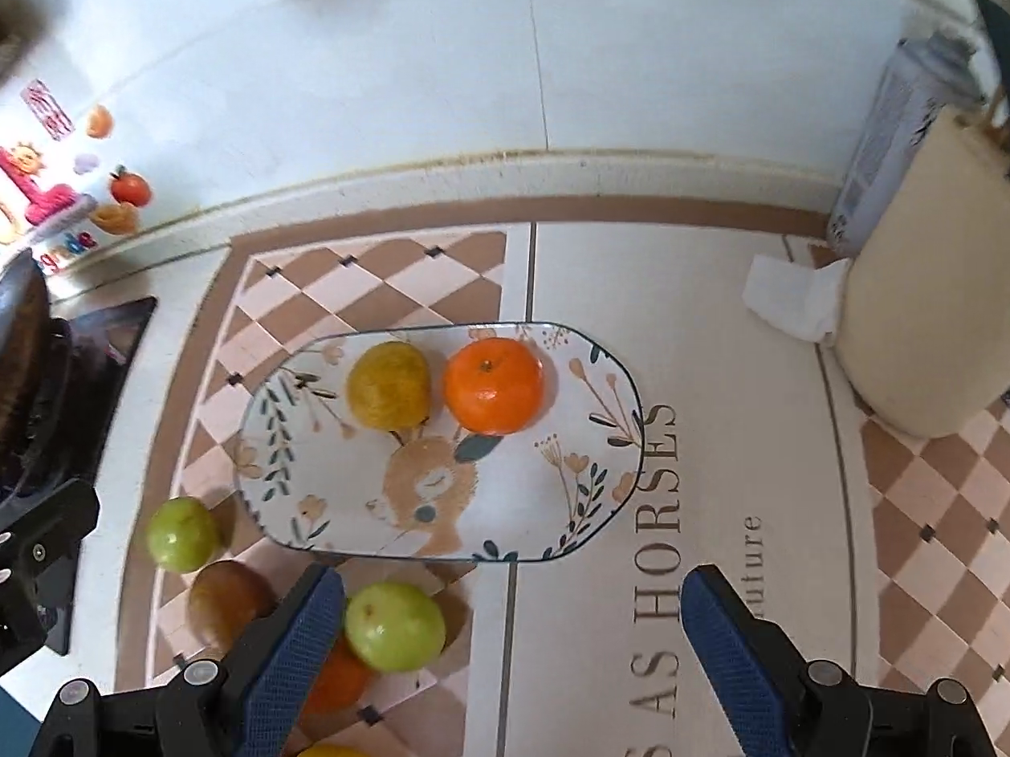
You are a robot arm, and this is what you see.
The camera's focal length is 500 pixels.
If the dull yellow round fruit located at [387, 384] stays put, which way does the small green fruit located at [181, 531] go to reach it, right or left?
[A] left [B] right
[B] right
In relation to the rabbit drawing, is the small green fruit located at [181, 531] right or left in the image?
[A] right [B] left
[B] left
To end up at the brownish fruit located at [224, 601], should the dull yellow round fruit located at [387, 384] be nudged left or right?
[A] left [B] right
[A] left
The dull yellow round fruit located at [387, 384] is the goal: which vertical direction on screen gets the small green fruit located at [181, 531] there?
[A] down [B] up
[B] up
Is the dull yellow round fruit located at [387, 384] broader than 10 centimetres?
[A] No [B] Yes
[A] No
Going by the photo, to move the bright orange mandarin to where the small green fruit located at [181, 531] is, would you go right or left?
[A] right [B] left
[B] left
Toward which side of the frame must the larger green apple-like fruit located at [396, 627] be moved to get to the small green fruit located at [181, 531]? Pick left or right.
[A] left [B] right
[A] left
In the image, is the rabbit drawing up or down from the larger green apple-like fruit located at [396, 627]?
[A] down [B] up
[B] up
